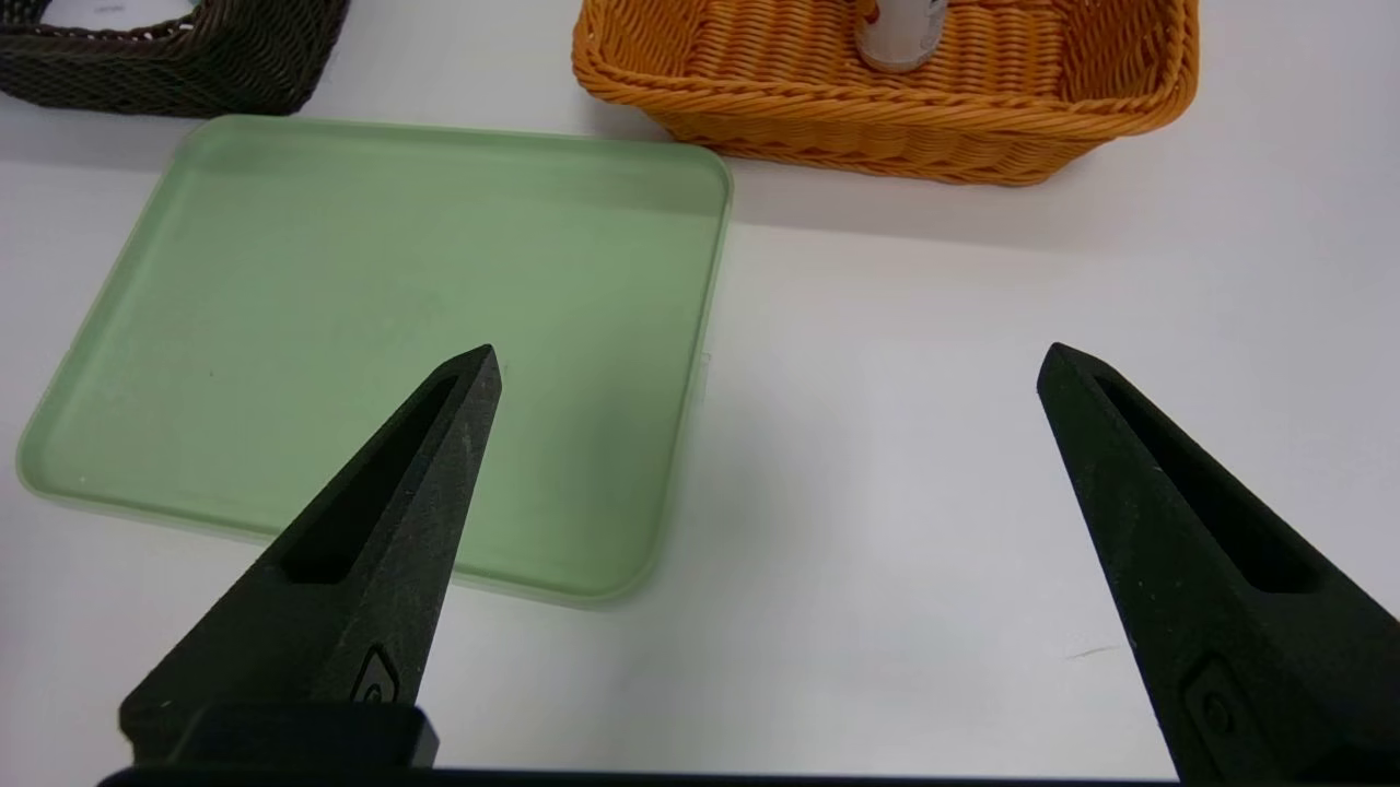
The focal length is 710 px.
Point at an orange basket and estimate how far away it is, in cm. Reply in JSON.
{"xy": [1057, 74], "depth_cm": 41.9}
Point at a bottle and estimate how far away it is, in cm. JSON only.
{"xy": [906, 39], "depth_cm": 40.6}
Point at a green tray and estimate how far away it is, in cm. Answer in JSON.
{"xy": [352, 249], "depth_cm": 44.1}
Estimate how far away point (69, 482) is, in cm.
40.2
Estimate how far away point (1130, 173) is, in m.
0.40
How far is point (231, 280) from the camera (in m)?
0.44
